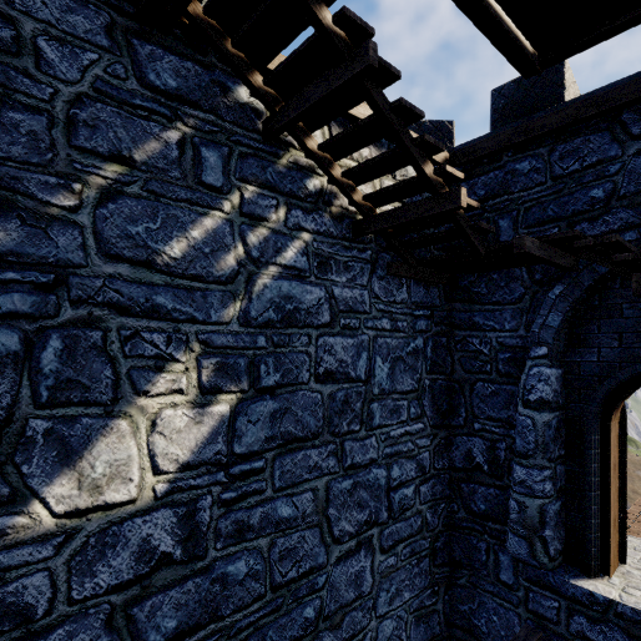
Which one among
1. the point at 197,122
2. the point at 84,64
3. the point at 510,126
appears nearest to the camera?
the point at 84,64

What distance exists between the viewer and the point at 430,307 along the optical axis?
6064mm

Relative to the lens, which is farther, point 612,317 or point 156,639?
point 612,317

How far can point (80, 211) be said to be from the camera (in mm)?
3224

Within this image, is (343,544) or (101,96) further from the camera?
(343,544)

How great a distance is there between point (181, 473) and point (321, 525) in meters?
1.87

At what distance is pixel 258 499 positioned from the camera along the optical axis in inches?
159

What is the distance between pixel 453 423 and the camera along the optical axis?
238 inches

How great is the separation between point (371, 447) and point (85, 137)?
4315 millimetres

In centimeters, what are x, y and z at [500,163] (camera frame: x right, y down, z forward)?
(264, -226, 579)

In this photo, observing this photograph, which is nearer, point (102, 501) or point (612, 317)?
point (102, 501)

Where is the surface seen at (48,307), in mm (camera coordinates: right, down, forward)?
(-1961, -81, 3052)

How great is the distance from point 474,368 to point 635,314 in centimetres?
213

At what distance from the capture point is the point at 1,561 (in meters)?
2.78

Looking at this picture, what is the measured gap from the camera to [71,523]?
3041mm

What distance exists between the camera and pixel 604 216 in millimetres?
4715

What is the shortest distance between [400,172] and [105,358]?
4451mm

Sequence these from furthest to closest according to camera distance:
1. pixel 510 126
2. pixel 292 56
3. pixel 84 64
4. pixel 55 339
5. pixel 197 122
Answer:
1. pixel 510 126
2. pixel 197 122
3. pixel 292 56
4. pixel 84 64
5. pixel 55 339

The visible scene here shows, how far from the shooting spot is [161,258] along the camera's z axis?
3577 millimetres

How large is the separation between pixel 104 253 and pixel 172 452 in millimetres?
1737

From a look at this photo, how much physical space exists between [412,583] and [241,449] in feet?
12.0

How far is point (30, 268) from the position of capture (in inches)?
118

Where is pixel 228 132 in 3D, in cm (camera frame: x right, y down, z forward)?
(-87, -180, 405)
